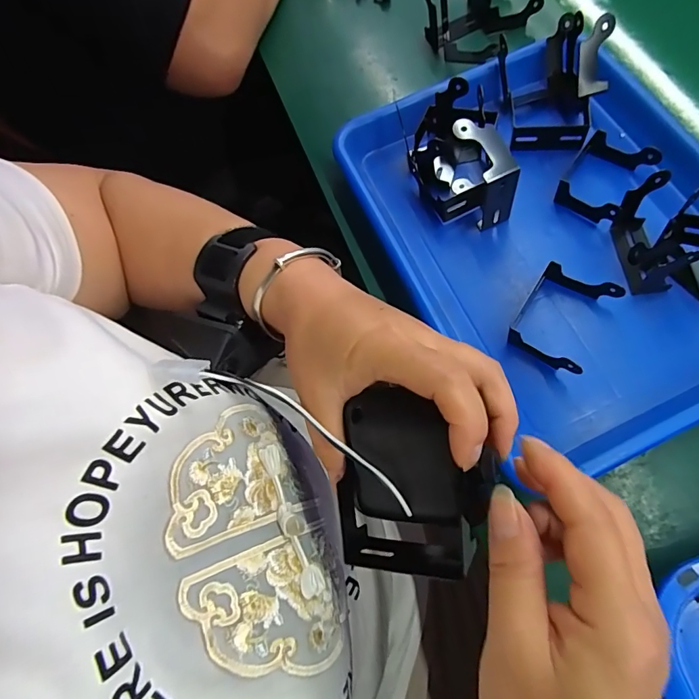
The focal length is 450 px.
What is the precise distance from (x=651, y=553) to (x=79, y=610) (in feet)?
0.92

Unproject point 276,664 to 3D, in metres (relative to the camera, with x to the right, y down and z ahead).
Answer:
(-0.029, 0.136, 0.203)

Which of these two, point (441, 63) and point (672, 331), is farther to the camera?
point (441, 63)

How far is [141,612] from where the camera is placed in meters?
0.19

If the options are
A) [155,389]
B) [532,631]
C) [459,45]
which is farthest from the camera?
[459,45]

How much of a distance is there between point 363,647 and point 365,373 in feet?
0.64

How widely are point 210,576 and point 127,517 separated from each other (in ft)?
0.15

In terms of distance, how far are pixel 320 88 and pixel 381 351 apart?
357 millimetres

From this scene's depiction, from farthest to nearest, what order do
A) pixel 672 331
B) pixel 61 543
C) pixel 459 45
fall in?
pixel 459 45, pixel 672 331, pixel 61 543

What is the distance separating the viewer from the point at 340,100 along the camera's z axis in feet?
1.44

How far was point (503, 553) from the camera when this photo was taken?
0.17m

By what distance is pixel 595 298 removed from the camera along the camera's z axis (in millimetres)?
296

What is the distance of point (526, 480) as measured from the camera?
0.657 ft

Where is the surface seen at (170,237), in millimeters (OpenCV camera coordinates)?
(-107, -71, 298)

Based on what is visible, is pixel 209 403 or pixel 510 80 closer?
pixel 209 403

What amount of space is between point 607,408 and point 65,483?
28.9cm

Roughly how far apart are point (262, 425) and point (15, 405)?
0.11 meters

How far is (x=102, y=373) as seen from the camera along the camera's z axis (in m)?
0.22

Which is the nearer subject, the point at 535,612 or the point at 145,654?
the point at 535,612

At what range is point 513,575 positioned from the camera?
164 millimetres

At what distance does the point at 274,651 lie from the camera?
205 mm

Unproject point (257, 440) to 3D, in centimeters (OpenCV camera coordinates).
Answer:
(-4.6, 4.9, 25.4)

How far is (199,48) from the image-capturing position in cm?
41.7
